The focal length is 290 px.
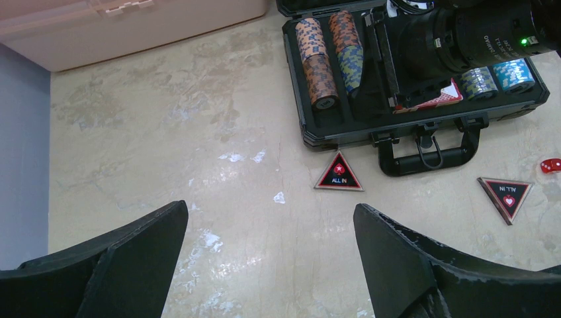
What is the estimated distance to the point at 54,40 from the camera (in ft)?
1.409

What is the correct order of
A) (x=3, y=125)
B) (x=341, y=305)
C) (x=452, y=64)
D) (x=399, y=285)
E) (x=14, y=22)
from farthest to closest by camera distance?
(x=3, y=125)
(x=14, y=22)
(x=341, y=305)
(x=452, y=64)
(x=399, y=285)

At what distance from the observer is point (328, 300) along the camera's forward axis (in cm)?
36.1

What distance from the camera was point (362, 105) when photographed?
1.143ft

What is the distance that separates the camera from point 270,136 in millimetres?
439

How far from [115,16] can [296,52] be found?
0.272 metres

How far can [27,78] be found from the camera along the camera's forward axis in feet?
1.562

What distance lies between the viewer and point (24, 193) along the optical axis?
41.4 cm

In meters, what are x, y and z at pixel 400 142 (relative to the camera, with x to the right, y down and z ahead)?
(0.168, -0.025, 0.411)

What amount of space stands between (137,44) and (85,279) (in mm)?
512

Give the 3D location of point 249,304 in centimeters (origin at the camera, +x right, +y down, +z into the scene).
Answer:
(-4.5, 18.5, 36.5)

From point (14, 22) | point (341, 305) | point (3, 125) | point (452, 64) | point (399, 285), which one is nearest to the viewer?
point (399, 285)

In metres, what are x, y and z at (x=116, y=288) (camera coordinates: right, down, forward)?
(-0.050, 0.038, 0.084)

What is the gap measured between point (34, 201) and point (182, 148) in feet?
0.755

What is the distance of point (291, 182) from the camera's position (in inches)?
16.26

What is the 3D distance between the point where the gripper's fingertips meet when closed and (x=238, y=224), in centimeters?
26.4

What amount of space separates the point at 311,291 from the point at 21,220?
0.416 meters

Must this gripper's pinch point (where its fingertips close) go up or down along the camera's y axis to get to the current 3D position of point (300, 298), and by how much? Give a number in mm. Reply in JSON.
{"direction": "down", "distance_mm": 152}

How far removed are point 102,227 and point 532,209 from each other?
23.55 inches

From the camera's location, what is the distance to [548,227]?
372mm

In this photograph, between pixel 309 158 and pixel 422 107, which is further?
pixel 309 158

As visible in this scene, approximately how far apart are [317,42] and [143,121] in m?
0.302

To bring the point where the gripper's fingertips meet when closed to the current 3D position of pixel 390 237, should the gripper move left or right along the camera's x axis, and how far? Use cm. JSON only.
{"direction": "right", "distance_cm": 4.4}

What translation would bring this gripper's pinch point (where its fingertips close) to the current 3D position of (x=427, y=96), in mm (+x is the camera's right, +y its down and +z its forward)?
(152, -89, 137)

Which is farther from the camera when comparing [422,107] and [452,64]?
[422,107]

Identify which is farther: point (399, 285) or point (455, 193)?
point (455, 193)

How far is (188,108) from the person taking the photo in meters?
0.463
